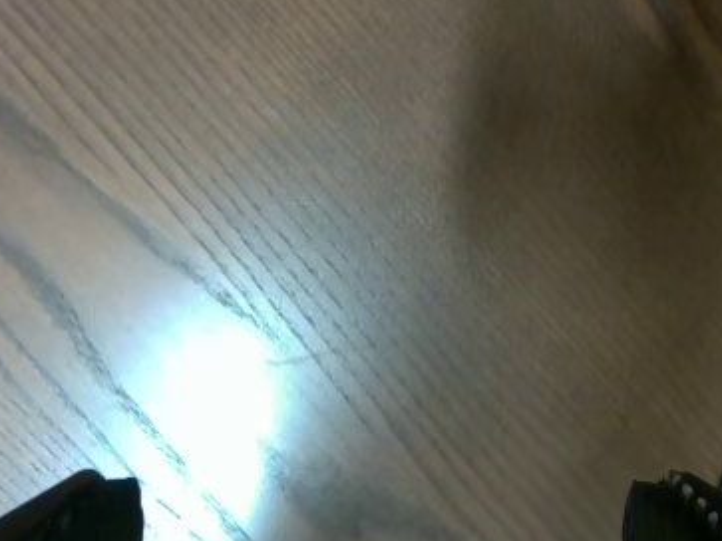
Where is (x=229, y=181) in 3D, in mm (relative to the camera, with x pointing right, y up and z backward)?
(-50, 34, -252)

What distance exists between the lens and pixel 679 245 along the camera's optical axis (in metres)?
0.242

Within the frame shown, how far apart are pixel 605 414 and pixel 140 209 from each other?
0.201 m

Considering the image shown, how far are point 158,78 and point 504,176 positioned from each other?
136 millimetres

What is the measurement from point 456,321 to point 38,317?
0.168 m

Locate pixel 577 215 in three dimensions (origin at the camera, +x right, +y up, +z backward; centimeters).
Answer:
(8.3, 2.1, -24.3)

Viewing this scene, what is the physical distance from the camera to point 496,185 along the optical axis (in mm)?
244

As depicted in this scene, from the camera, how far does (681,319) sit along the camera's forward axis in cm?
24.6

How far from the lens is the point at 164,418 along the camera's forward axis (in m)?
0.267

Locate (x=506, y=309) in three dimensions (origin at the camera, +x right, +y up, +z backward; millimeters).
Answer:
(57, -15, -250)

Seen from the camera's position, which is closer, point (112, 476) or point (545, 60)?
point (545, 60)

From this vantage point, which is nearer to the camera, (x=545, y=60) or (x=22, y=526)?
(x=22, y=526)

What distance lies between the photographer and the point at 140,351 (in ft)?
0.866

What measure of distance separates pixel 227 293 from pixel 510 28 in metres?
0.147

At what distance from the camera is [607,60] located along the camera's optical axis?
0.770ft

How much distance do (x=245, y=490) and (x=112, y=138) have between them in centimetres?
15.1

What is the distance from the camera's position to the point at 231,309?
0.259 meters

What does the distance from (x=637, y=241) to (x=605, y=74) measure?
0.209 feet

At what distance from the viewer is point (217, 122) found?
0.249 m

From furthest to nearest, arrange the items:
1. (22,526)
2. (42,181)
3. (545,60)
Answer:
(42,181), (545,60), (22,526)

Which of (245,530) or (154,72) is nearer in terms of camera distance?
(154,72)

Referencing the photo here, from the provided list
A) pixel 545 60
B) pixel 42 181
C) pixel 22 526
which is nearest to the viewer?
pixel 22 526

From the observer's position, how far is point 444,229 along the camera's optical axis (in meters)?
0.248
